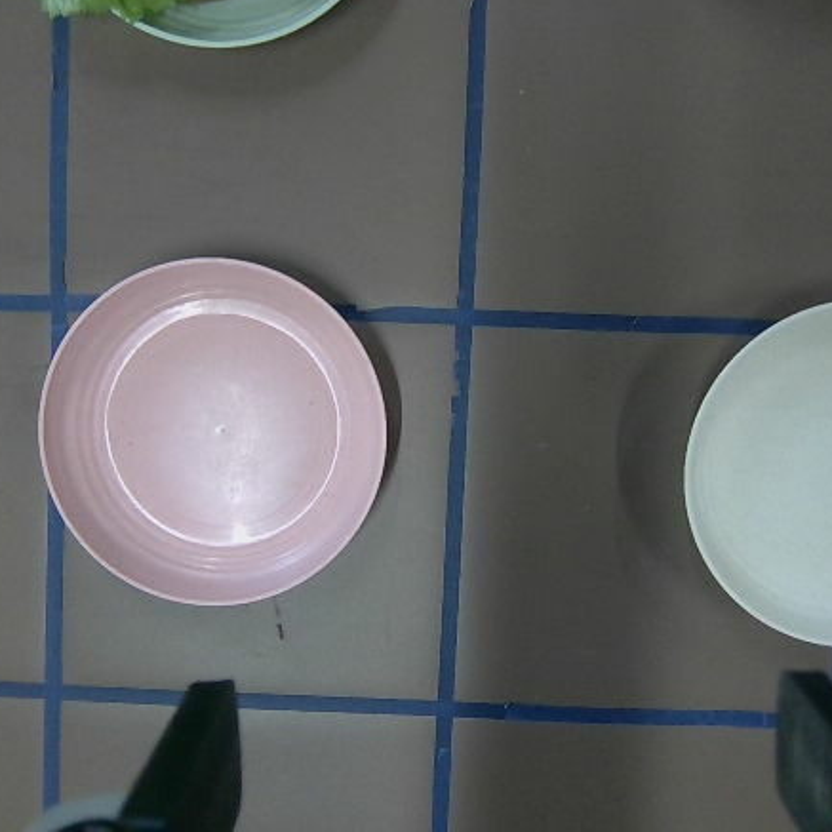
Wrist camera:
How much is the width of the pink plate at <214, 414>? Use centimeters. 20.0 centimeters
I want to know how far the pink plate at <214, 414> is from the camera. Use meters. 0.529 meters
